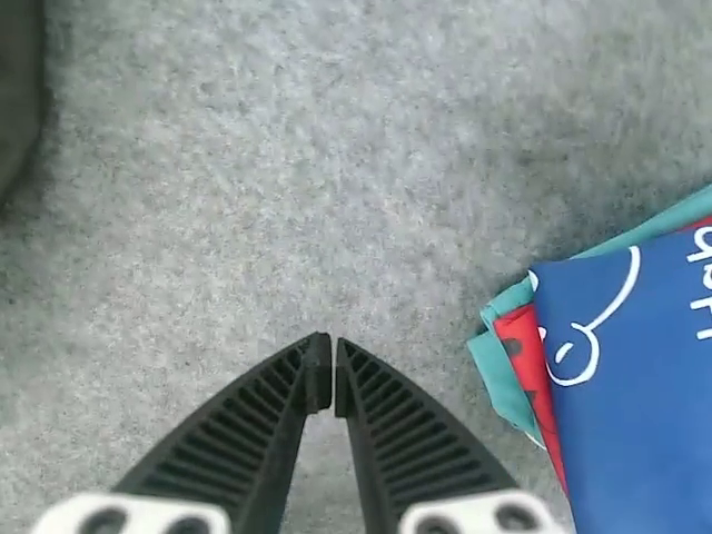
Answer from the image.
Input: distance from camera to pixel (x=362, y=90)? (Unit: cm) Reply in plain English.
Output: Around 23.6cm.
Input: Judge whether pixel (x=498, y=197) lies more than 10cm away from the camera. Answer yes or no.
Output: yes
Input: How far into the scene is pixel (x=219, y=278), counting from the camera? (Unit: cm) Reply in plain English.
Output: It's roughly 25.1cm from the lens.
